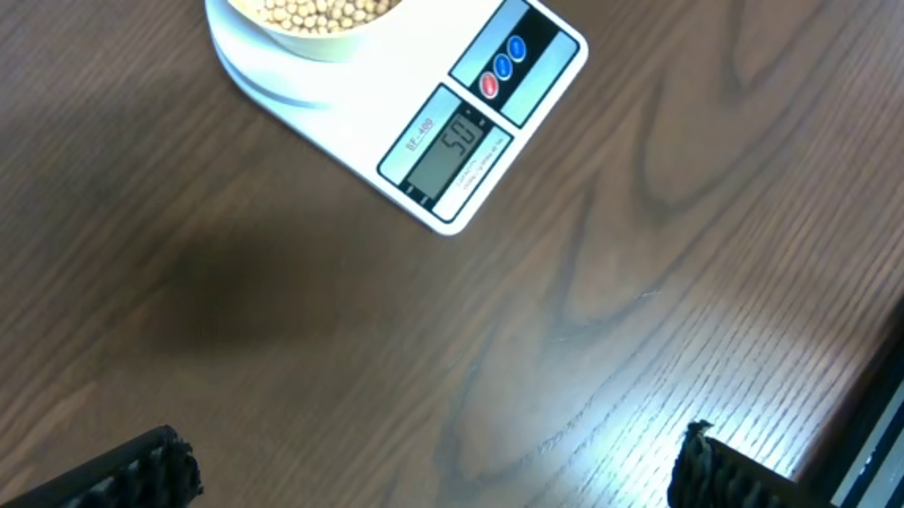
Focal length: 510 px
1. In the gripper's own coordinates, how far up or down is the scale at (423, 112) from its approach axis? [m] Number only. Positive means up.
0.030
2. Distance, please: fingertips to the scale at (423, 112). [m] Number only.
0.251
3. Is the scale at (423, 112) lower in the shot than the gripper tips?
no
